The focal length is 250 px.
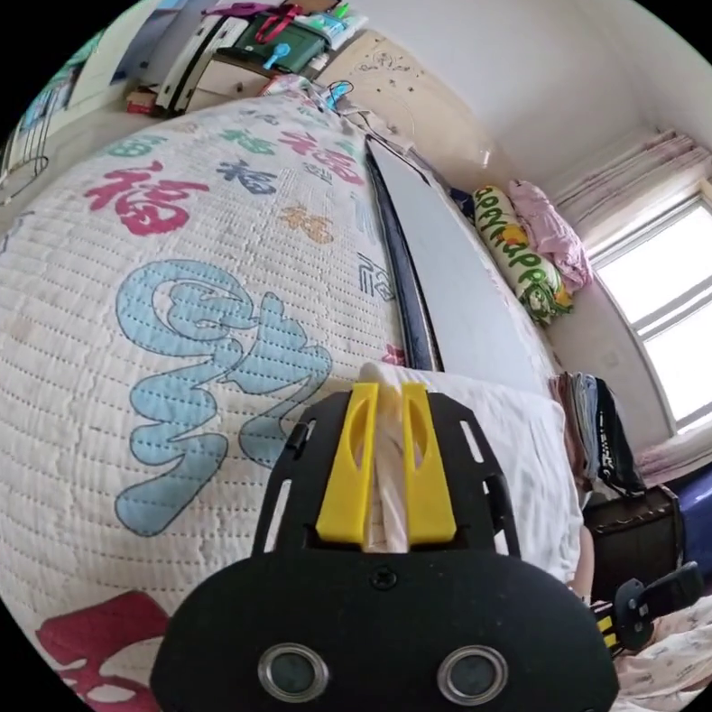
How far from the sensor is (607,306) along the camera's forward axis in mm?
1404

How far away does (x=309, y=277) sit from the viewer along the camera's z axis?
30.3 centimetres

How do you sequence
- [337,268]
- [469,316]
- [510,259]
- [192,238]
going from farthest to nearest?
[510,259] → [469,316] → [337,268] → [192,238]

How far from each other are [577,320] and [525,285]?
72.0cm

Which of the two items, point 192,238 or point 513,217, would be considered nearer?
point 192,238

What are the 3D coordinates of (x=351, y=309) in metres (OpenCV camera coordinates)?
(-0.006, -0.058, 0.322)

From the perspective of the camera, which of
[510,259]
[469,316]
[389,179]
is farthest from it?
[510,259]

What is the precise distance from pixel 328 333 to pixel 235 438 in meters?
0.15

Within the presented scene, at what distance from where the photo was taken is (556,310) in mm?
1711

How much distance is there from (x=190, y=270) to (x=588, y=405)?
1.35 meters

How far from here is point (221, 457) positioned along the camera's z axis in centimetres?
15.7

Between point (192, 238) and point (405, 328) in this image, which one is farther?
point (405, 328)

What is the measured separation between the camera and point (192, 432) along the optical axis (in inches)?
6.05

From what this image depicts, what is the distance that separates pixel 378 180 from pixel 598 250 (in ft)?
8.32

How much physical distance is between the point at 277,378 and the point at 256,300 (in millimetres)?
84

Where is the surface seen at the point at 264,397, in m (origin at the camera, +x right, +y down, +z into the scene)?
(-0.076, 0.033, 0.203)

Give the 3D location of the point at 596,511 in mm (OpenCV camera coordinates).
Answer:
(1489, 954, 923)

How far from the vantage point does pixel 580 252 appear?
4.534 feet

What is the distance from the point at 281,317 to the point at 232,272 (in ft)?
0.24

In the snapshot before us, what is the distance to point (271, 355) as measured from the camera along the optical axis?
0.23 metres

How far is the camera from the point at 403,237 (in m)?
0.53

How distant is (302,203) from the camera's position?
0.38 meters

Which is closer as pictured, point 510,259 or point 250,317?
point 250,317
